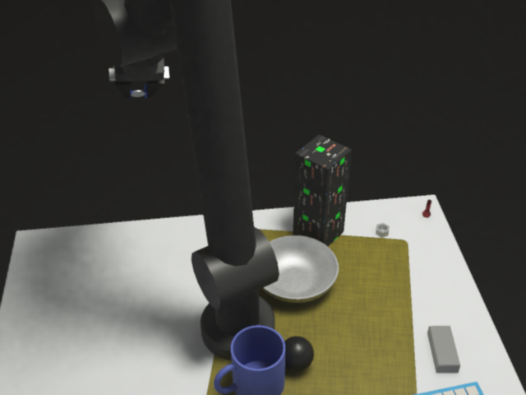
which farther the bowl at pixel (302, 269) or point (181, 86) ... point (181, 86)
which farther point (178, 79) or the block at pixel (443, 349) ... point (178, 79)
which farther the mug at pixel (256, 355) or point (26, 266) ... point (26, 266)
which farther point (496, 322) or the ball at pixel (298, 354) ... point (496, 322)
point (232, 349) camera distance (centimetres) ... 105.8
